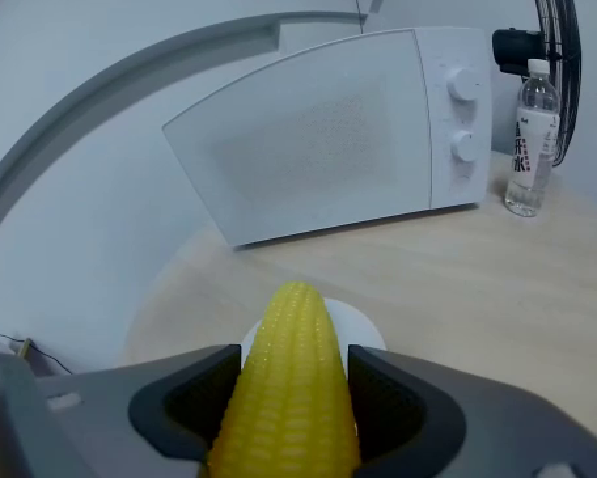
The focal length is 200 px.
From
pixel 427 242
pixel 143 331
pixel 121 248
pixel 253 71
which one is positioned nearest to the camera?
pixel 253 71

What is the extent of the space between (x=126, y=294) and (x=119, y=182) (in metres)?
0.645

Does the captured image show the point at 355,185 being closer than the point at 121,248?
Yes

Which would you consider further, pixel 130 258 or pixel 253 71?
pixel 130 258

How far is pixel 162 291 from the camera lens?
367 millimetres

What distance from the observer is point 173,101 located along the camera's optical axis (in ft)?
2.490

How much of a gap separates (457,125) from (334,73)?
0.533 feet

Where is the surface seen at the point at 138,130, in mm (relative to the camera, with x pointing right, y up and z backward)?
(-755, 531, -723)

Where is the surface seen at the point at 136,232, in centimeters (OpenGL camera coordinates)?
(-85.3, 4.7, -87.0)

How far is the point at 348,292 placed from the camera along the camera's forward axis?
22.5cm

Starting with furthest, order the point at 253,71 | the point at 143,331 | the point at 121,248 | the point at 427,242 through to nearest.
the point at 121,248 → the point at 143,331 → the point at 427,242 → the point at 253,71

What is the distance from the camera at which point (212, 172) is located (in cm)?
28.6

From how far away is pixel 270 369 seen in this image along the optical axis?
7.2 centimetres

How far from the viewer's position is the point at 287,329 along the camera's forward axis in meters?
0.089

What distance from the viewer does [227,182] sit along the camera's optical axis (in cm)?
29.4

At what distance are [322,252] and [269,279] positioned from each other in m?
0.092

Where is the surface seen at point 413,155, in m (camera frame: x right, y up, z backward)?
(0.148, 0.111, -0.228)

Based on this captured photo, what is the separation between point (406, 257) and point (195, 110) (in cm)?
34.4

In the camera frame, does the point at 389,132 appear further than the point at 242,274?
No

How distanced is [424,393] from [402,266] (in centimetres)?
20.9

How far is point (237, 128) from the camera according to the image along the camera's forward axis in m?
0.243

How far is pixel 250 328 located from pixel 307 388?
0.181 m

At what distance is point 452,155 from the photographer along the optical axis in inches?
8.42
